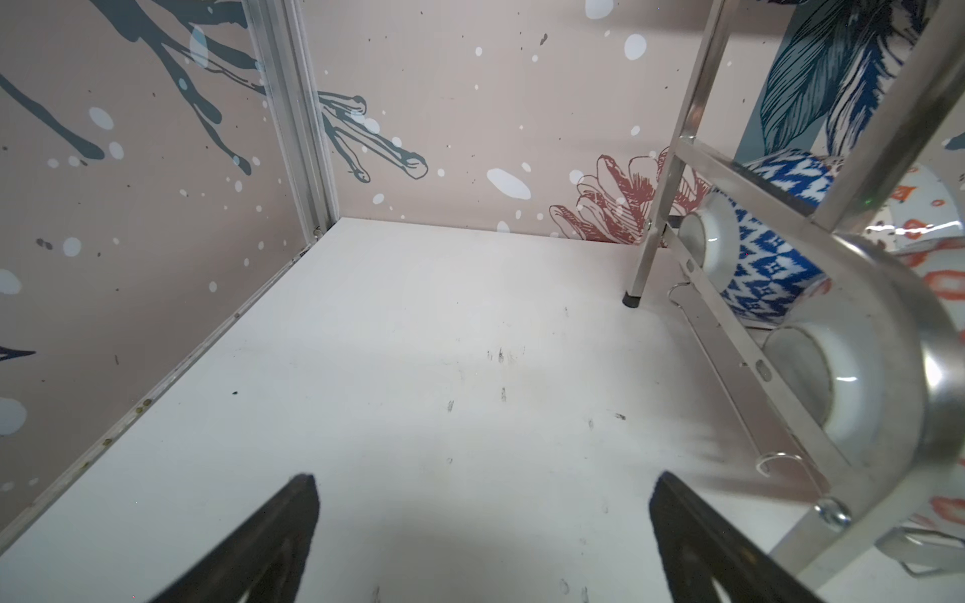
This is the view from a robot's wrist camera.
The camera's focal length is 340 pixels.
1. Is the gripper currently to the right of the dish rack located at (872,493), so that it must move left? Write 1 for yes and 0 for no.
0
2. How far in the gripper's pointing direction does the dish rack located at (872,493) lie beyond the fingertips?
0.007 metres
